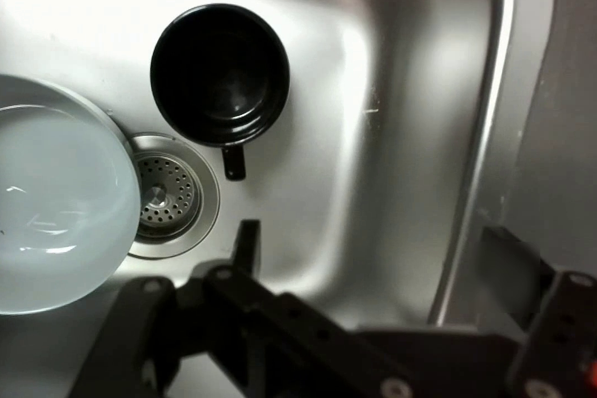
(1) What's the range from the camera to the drain? Use a full sentence.
Solution: The depth at the drain is 37.4 cm.
(2) Between the pale bowl and the mug, what's closest to the camera? Use a full sentence.
Solution: Of the two, the pale bowl and the mug, the one nearest the camera is the mug.
(3) Edge to edge, how wide is the mug? Use a full sentence.
Solution: The physical width of the mug comes out to 8.7 cm.
(4) Tell me the distance between the camera and the sink. Use a full sentence.
Solution: Seen from the camera, the sink lies at a depth of 25.5 cm.
